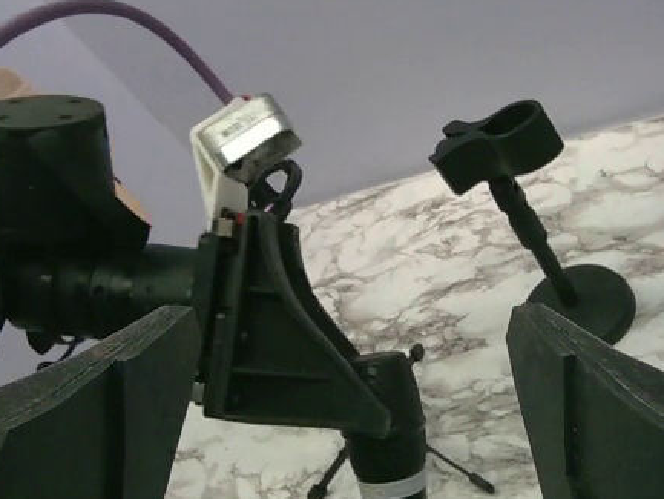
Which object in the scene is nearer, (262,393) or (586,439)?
(586,439)

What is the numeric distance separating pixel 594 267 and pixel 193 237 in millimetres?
724

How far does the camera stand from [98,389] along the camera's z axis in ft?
0.33

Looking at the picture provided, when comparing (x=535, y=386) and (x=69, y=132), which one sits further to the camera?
(x=69, y=132)

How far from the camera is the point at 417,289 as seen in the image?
75.4 centimetres

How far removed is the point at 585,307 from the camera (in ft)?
1.83

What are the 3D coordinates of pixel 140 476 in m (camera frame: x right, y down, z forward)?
(-0.036, 0.043, 0.118)

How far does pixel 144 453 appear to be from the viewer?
120mm

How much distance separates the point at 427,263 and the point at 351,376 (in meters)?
0.50

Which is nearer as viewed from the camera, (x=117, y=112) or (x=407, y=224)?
(x=407, y=224)

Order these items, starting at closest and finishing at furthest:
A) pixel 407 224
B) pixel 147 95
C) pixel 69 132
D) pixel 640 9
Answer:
pixel 69 132 < pixel 640 9 < pixel 407 224 < pixel 147 95

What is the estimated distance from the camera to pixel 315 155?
1012 mm

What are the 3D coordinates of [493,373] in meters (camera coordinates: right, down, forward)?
(0.161, 0.124, 0.591)

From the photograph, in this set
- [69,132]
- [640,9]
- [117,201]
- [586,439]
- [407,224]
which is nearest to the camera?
[586,439]

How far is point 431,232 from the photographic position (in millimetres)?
817

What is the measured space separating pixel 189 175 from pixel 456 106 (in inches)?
20.63

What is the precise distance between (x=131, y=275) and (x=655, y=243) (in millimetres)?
504

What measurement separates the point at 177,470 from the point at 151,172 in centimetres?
50.6

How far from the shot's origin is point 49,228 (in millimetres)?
301

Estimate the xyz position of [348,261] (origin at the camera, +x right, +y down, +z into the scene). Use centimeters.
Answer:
(2.6, 1.8, 88.9)

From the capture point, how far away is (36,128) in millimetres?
277

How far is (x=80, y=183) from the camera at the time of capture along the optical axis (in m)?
0.29

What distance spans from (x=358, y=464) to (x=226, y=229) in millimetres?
138
